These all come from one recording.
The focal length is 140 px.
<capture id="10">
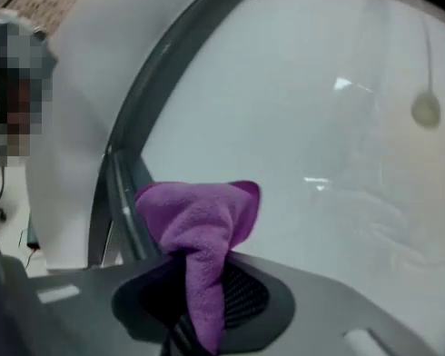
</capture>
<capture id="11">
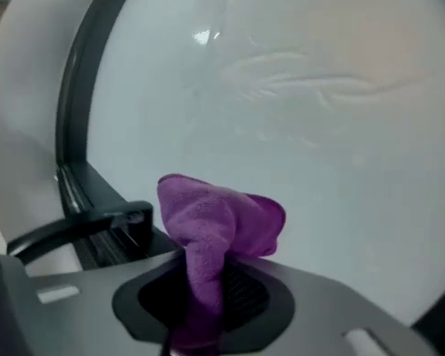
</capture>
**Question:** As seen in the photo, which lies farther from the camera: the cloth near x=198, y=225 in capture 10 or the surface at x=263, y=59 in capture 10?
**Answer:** the surface at x=263, y=59 in capture 10

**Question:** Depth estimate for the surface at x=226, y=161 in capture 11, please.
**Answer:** around 5.6 inches

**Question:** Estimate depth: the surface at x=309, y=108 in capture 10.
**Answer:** around 6.4 inches

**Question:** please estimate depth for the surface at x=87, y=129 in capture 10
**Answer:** around 11.1 inches

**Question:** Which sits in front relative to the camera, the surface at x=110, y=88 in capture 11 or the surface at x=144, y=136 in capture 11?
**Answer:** the surface at x=144, y=136 in capture 11

